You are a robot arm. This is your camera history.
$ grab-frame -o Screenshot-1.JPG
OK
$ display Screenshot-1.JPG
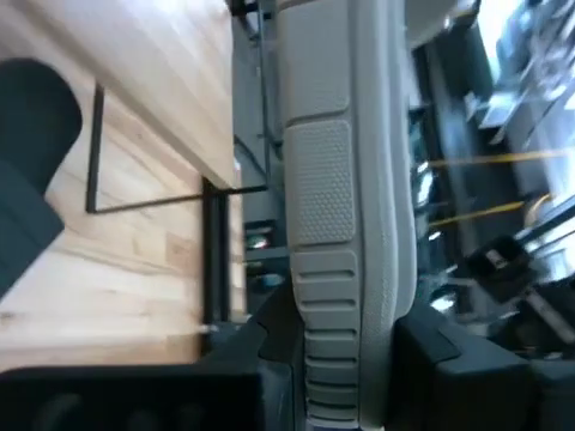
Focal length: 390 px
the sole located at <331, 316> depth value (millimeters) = 75
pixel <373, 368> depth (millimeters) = 76
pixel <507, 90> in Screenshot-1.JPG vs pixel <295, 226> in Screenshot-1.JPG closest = pixel <295, 226> in Screenshot-1.JPG
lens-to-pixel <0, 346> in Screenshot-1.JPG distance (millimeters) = 273
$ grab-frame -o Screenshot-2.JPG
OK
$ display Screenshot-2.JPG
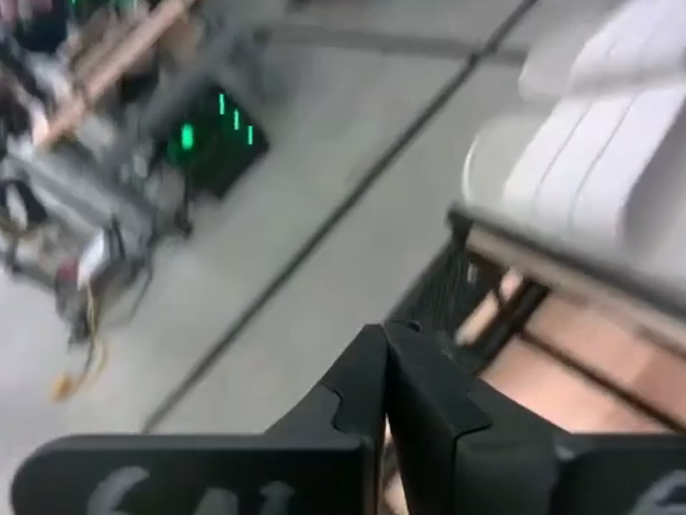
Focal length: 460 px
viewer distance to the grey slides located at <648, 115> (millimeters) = 231
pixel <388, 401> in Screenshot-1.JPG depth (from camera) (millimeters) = 77
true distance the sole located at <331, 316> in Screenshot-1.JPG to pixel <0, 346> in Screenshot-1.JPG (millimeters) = 296
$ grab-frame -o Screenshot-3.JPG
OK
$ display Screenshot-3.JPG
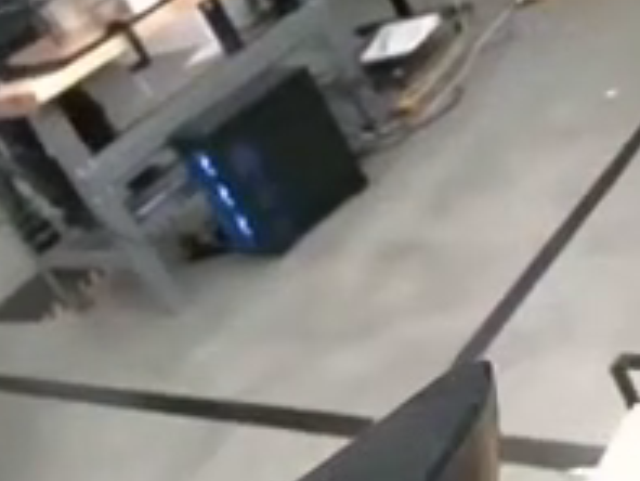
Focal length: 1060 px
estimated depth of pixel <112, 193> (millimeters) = 3526
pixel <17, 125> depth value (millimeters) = 3598
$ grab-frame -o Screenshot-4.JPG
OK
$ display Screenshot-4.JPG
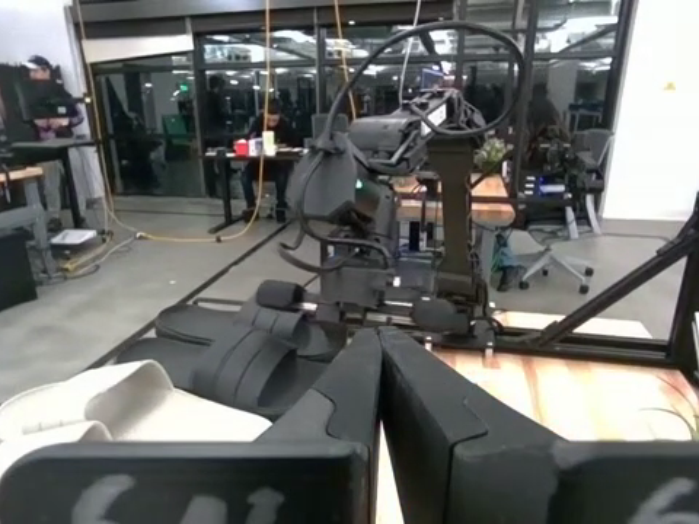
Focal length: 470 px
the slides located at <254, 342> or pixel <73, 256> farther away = pixel <73, 256>
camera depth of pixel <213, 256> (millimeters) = 4032
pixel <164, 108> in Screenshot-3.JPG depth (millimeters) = 3618
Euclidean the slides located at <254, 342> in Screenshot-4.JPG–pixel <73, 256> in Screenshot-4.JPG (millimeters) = 4031
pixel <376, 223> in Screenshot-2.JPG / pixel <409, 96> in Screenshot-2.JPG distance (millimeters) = 751
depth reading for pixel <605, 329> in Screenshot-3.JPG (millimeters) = 2370
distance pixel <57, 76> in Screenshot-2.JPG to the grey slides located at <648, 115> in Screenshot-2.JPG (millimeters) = 2940
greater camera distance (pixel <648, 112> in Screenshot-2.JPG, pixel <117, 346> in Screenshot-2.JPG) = pixel <117, 346> in Screenshot-2.JPG
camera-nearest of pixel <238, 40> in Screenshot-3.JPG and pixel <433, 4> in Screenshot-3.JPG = pixel <238, 40> in Screenshot-3.JPG
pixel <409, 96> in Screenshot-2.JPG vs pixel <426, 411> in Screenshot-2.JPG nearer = pixel <426, 411> in Screenshot-2.JPG
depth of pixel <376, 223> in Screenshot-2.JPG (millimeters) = 1889
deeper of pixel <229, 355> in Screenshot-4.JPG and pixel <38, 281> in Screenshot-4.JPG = pixel <38, 281> in Screenshot-4.JPG
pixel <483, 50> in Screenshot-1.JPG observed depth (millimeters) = 4141
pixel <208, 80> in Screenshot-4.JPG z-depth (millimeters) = 5072
